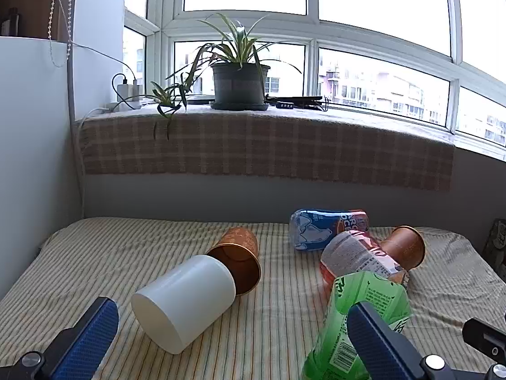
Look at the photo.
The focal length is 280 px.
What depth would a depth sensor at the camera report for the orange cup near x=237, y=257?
33.6 cm

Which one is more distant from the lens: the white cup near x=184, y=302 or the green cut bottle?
the white cup

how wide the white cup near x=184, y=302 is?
6.6 cm

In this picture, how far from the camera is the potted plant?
58.0 cm

